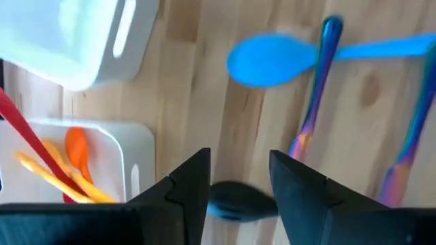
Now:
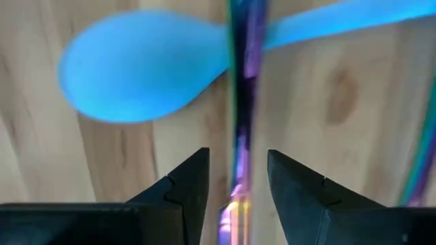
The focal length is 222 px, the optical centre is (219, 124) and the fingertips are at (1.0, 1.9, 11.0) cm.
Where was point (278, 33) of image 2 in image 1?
[342, 52]
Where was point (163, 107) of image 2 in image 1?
[271, 81]
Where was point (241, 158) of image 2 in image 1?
[311, 116]
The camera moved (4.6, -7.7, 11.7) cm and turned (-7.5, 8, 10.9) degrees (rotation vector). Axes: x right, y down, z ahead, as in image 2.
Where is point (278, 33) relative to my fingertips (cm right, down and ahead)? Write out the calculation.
Match in image 1: (342, 52)
Lens distortion: small
With the camera's turn undone = (342, 52) rotated by (7.5, -8, -10.9) degrees = (292, 5)
Disparity in y = 5 - 33 = -28 px
Pixels from centre = 5 - 124 = -119 px
Depth = (focal length * move down - pixels from centre * move ahead) / disparity = (222 * (-7.7) - (-119) * 11.7) / (-28) = (-1709.4 - (-1392.3)) / (-28) = -317.1 / (-28) = 11.3 cm
Right of the camera = (x - centre x) * depth / focal length = (278 - 219) * 11.3 / 222 = 3.0 cm
Down from the camera = (y - centre y) * depth / focal length = (33 - 124) * 11.3 / 222 = -4.6 cm
Offset = (right, down, depth) - fingertips = (3.0, -4.6, 11.3) - (1.0, 1.9, 11.0) = (2.0, -6.5, 0.3) cm
Between the fingers? no
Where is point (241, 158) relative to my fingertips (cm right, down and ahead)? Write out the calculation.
Match in image 1: (311, 116)
Lens distortion: small
With the camera's turn undone = (311, 116) rotated by (7.5, -8, -10.9) degrees = (272, 74)
Disparity in y = 74 - 158 = -84 px
Pixels from centre = 74 - 124 = -50 px
Depth = (focal length * move down - pixels from centre * move ahead) / disparity = (222 * (-7.7) - (-50) * 11.7) / (-84) = (-1709.4 - (-585)) / (-84) = -1124.4 / (-84) = 13.4 cm
Right of the camera = (x - centre x) * depth / focal length = (241 - 219) * 13.4 / 222 = 1.3 cm
Down from the camera = (y - centre y) * depth / focal length = (158 - 124) * 13.4 / 222 = 2.1 cm
Offset = (right, down, depth) - fingertips = (1.3, 2.1, 13.4) - (1.0, 1.9, 11.0) = (0.3, 0.2, 2.4) cm
Between the fingers? no
